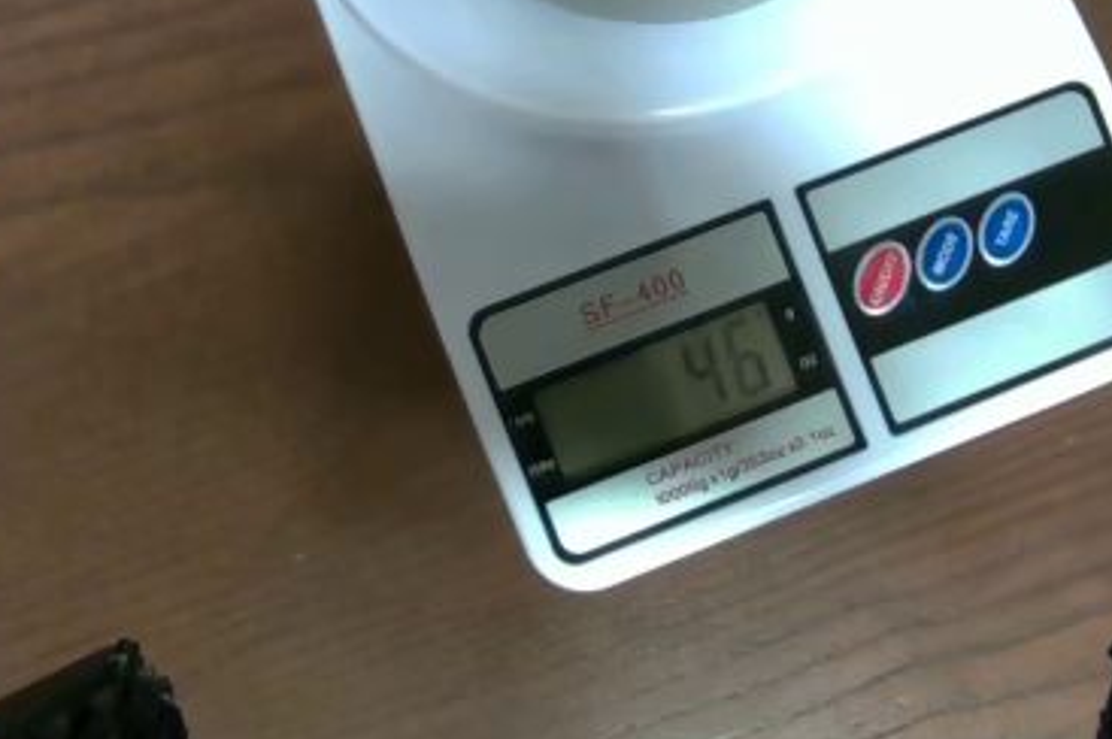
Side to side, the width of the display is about 21 mm.
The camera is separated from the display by 204 mm.
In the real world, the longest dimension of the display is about 51 mm.
